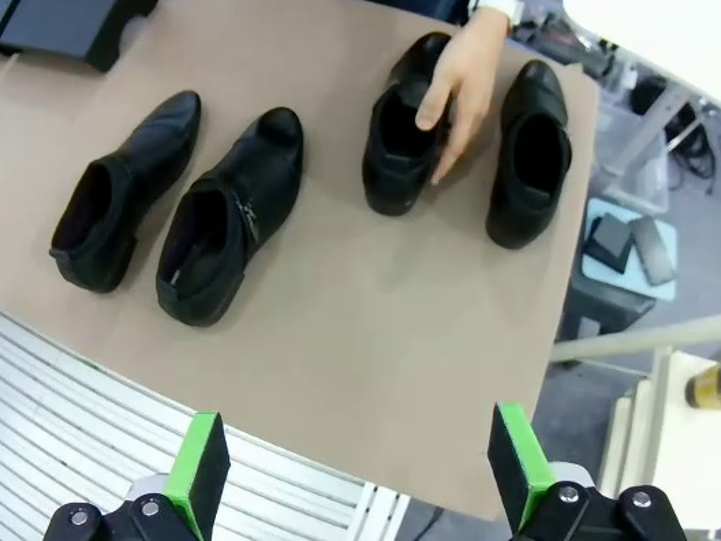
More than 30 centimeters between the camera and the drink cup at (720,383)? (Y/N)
Y

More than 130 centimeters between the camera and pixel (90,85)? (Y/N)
N

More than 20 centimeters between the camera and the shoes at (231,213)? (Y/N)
Y

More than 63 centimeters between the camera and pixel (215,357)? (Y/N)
N

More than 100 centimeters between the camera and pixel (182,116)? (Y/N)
N

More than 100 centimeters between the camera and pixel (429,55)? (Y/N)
N

